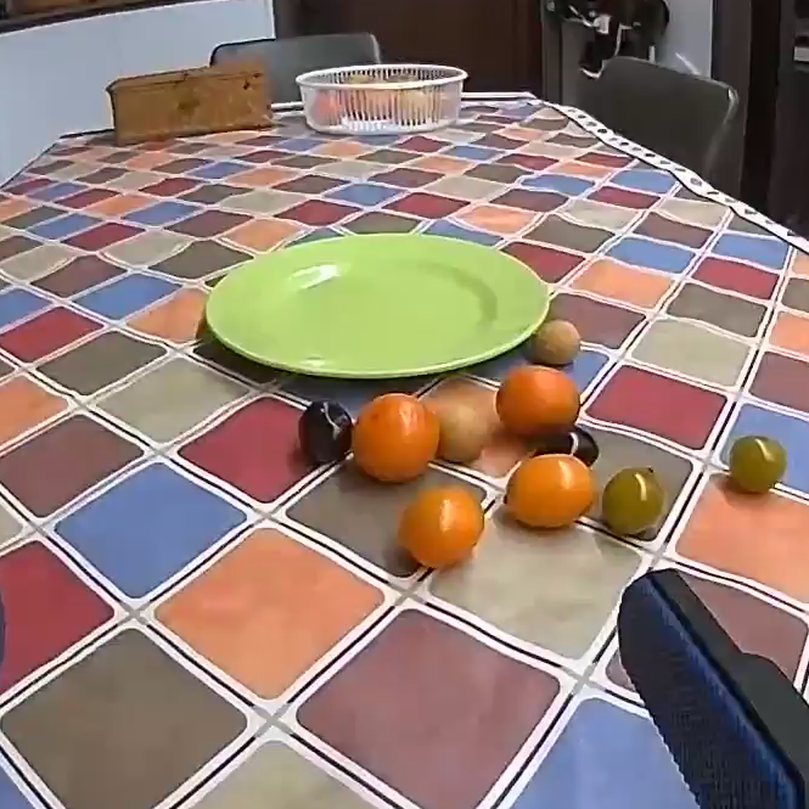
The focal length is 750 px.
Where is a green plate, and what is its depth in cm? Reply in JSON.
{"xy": [370, 307], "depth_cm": 50.0}
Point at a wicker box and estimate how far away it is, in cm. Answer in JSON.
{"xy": [195, 97], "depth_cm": 111.4}
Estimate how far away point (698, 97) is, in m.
0.81
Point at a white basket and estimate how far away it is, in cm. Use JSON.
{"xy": [377, 97], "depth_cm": 102.0}
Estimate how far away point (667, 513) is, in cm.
30.1
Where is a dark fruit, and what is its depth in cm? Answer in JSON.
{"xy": [322, 427], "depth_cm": 34.8}
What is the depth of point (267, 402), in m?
0.41
